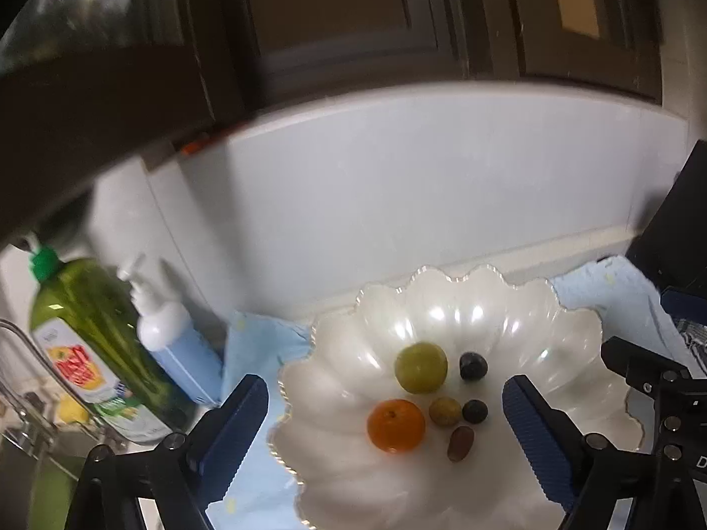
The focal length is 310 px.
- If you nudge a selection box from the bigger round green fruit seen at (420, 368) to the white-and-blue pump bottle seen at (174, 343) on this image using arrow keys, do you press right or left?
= left
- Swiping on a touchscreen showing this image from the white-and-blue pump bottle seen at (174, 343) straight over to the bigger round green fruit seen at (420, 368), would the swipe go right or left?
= right
